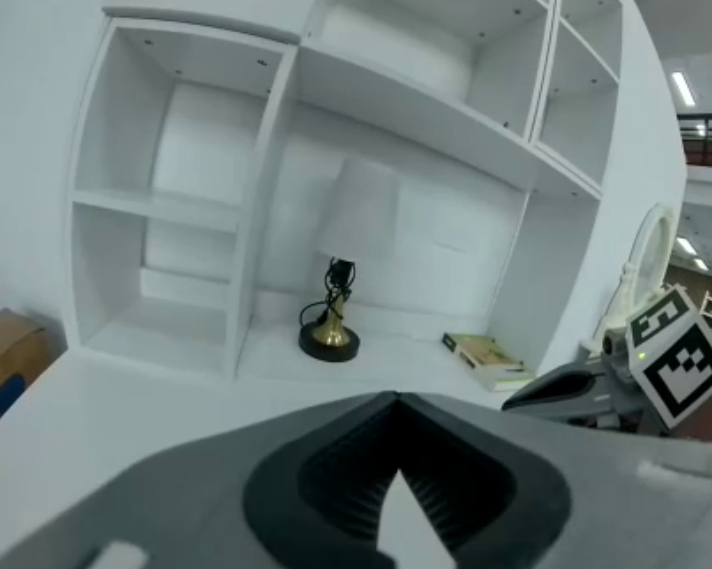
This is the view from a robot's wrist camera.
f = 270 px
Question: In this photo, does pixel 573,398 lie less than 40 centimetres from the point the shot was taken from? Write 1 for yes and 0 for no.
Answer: 1

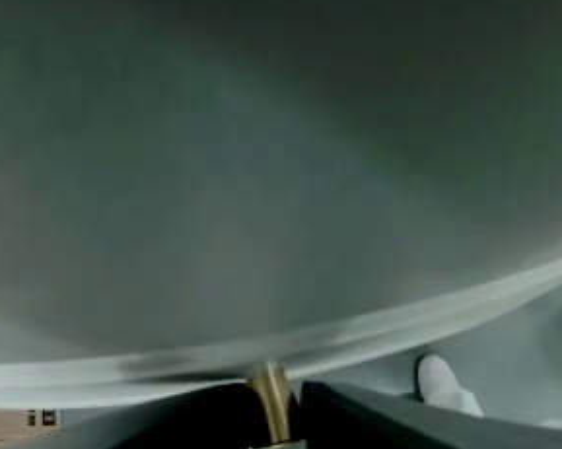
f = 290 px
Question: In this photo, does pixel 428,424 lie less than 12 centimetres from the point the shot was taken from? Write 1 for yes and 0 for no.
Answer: 1

